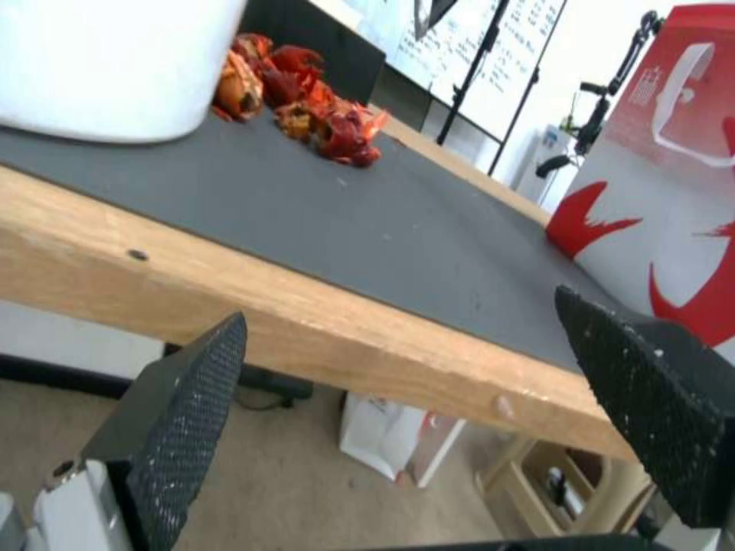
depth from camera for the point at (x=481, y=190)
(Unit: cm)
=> From the lens, the point at (x=481, y=190) is about 64.1 centimetres away.
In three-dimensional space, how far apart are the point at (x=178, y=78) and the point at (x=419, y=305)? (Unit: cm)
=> The segment joining the point at (x=178, y=78) and the point at (x=419, y=305) has a length of 13.9 centimetres.
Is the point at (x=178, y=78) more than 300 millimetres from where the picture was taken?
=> no
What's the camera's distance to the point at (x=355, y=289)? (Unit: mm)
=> The camera sees the point at (x=355, y=289) at a depth of 177 millimetres.
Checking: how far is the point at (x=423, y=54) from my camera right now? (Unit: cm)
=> From the viewpoint of this photo, the point at (x=423, y=54) is 249.8 centimetres away.
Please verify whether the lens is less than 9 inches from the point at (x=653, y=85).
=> no
